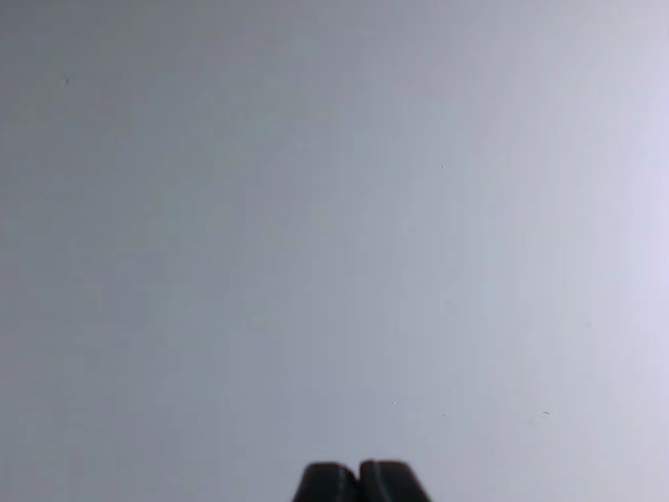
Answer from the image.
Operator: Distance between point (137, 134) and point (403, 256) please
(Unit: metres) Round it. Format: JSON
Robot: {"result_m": 0.13}
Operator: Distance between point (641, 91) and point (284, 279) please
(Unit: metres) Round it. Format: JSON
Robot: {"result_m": 0.20}
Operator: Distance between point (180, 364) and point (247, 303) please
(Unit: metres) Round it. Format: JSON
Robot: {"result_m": 0.04}
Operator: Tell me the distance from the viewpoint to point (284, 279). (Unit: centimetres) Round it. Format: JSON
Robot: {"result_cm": 39}
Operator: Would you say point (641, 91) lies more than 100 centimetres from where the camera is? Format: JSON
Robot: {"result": false}
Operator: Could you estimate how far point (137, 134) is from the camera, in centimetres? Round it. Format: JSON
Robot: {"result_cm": 40}
